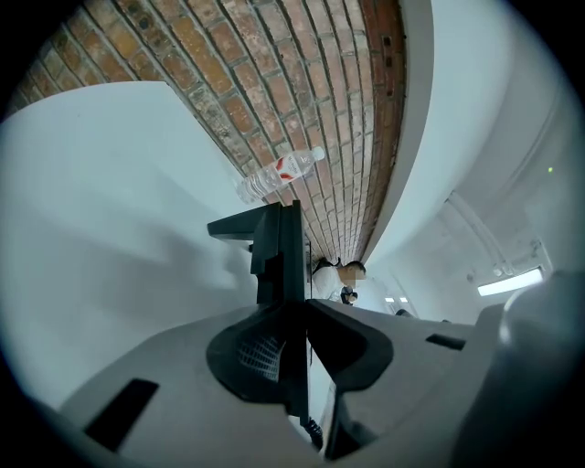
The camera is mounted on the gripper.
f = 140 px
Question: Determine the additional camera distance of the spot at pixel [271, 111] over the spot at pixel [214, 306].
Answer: 7 in

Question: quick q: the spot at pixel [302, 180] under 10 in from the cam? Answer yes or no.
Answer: no

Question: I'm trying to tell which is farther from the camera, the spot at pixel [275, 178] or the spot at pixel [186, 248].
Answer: the spot at pixel [275, 178]

